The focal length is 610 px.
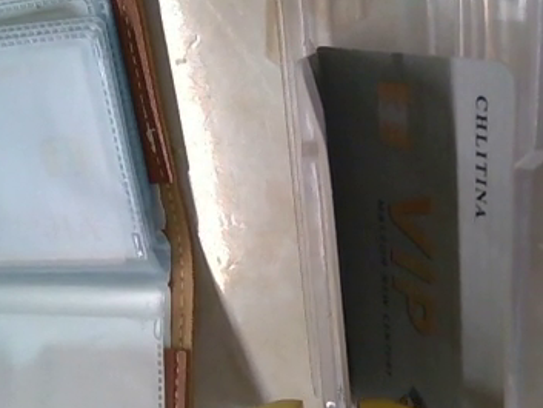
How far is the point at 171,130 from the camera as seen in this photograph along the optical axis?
0.487 ft

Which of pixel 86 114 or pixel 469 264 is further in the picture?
pixel 86 114

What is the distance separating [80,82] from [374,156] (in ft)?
0.25

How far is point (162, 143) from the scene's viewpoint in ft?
0.48

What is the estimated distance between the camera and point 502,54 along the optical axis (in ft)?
0.38

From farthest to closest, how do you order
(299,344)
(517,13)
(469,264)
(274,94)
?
1. (299,344)
2. (274,94)
3. (517,13)
4. (469,264)

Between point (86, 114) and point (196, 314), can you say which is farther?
point (196, 314)

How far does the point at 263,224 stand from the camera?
14.9 centimetres

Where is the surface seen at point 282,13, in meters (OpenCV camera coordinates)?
(0.002, -0.041, 0.129)

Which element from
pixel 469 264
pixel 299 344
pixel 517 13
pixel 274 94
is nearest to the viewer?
pixel 469 264

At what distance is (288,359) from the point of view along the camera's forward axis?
16.0 cm

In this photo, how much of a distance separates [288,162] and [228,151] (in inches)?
0.59

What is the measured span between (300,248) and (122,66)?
0.194 ft

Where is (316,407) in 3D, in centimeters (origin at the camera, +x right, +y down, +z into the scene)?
(1.2, 5.5, 16.3)

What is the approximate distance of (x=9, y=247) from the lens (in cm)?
15.8

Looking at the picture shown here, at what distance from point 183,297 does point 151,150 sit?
3.9 cm

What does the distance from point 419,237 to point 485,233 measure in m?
0.01

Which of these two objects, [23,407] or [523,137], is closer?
[523,137]

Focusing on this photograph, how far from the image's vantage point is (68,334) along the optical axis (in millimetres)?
164

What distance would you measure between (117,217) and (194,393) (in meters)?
0.06

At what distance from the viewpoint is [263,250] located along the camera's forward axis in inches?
5.95

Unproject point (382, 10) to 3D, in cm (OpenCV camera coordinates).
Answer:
(2.3, -4.0, 12.2)

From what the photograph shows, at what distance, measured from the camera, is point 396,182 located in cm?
9.7
